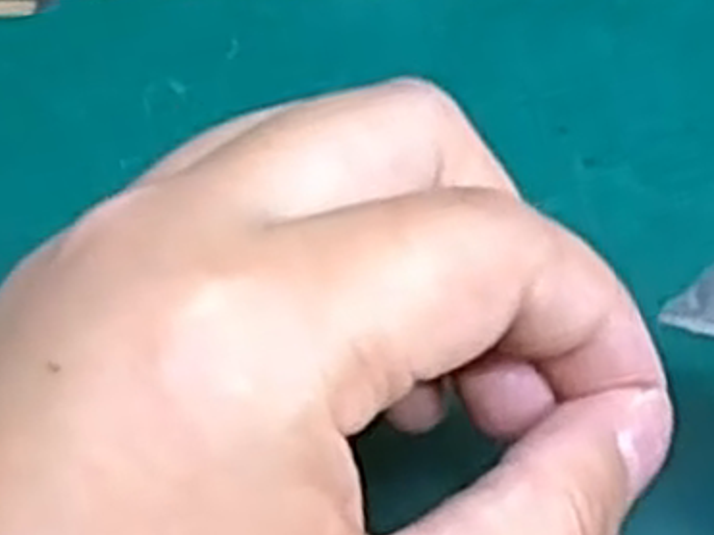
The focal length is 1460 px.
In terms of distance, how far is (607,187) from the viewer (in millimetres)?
267

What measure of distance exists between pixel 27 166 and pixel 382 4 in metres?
0.075

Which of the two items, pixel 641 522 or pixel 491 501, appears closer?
pixel 491 501

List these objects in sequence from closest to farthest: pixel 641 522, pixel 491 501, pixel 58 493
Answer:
1. pixel 58 493
2. pixel 491 501
3. pixel 641 522

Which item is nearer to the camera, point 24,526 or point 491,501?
point 24,526

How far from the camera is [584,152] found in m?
0.270

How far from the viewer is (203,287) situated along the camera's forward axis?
5.97 inches

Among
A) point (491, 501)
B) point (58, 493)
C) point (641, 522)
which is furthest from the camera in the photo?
point (641, 522)

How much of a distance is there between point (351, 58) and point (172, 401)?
0.474 feet

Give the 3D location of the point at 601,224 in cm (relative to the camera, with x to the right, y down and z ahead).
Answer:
(4.4, -0.8, 26.4)

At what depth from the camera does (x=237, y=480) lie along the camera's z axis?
151 millimetres

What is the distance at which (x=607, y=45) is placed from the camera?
0.279m

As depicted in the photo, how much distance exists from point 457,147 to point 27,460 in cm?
7.3

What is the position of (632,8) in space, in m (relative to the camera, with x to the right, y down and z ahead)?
(0.053, -0.050, 0.281)

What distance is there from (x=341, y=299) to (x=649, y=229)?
11.9cm

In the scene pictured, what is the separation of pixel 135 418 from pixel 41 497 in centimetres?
1.3

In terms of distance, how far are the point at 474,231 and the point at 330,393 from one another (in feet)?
0.093

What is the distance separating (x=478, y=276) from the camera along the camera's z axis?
16.9 centimetres

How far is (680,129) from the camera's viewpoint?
27.1cm

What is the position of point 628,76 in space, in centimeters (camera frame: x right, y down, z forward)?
(5.1, -3.6, 27.6)

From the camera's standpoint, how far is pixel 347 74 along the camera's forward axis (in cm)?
28.1

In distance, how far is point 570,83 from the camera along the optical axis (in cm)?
27.7

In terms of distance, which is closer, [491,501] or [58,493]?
[58,493]
